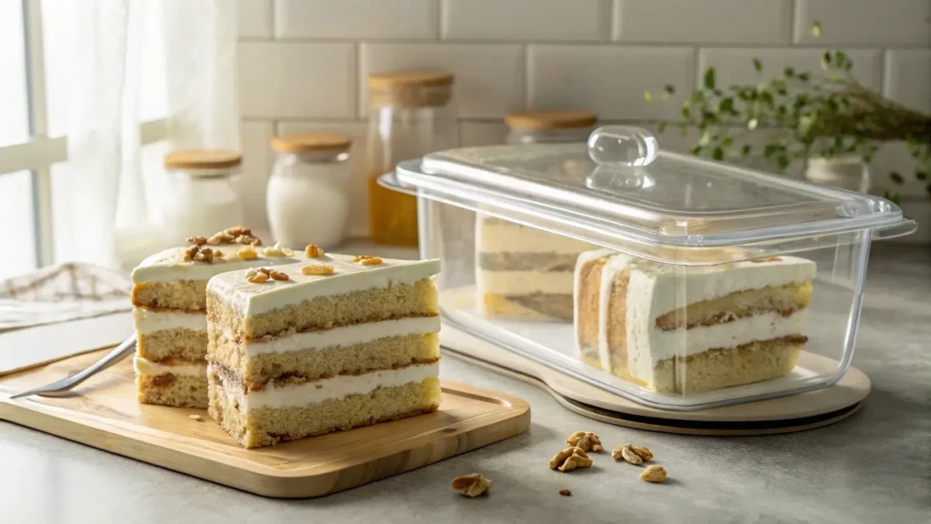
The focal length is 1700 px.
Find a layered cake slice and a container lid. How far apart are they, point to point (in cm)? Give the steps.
Layered cake slice: at (691, 320), depth ≈ 97.6 cm
Container lid: at (647, 196), depth ≈ 98.6 cm
Gap across the image ≈ 7.5 cm
Depth gap = 98.6 − 97.6 = 1.0 cm
Straight-line distance = √(gap across the image² + depth gap²) = √(7.5² + 1.0²) = 7.6 cm
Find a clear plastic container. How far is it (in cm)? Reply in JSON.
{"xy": [650, 266], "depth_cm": 98.1}
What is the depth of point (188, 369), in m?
1.01
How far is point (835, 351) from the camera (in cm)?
102.1
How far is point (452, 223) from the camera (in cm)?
115.2
